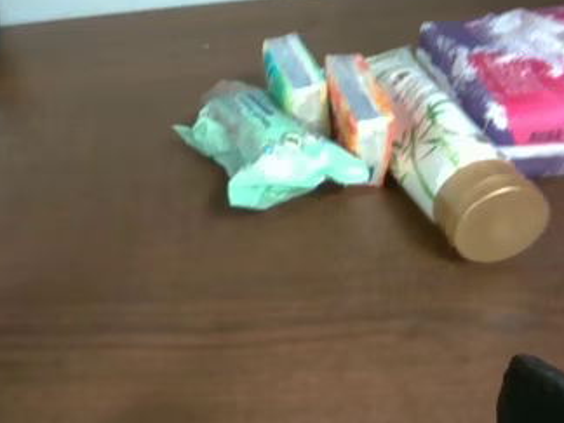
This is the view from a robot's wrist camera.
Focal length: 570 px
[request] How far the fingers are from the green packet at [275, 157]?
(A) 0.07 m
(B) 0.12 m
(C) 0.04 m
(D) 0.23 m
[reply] D
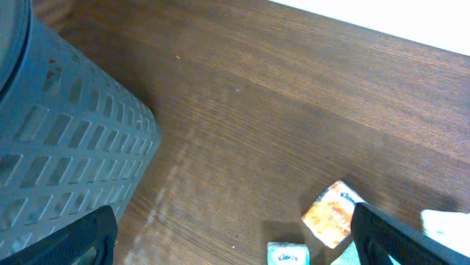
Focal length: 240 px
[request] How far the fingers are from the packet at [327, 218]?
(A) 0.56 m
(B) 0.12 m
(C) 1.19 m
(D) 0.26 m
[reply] D
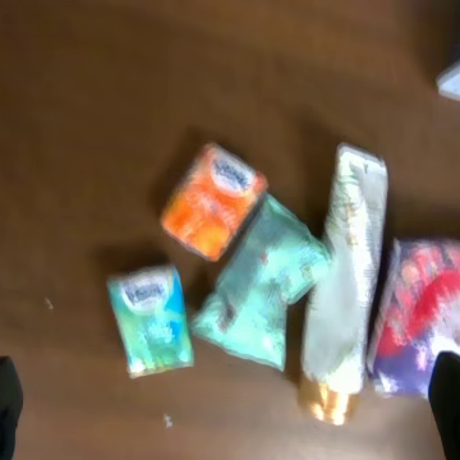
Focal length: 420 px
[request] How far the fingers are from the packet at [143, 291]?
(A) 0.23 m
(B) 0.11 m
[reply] A
